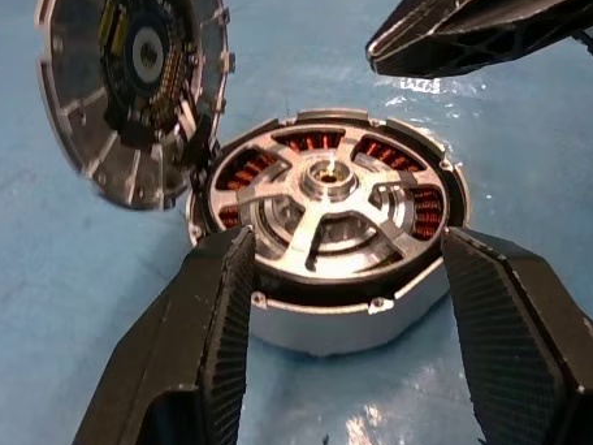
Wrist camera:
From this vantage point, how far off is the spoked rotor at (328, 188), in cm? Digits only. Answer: 16.8
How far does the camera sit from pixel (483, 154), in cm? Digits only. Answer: 23.2
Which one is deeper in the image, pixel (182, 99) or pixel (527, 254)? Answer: pixel (182, 99)
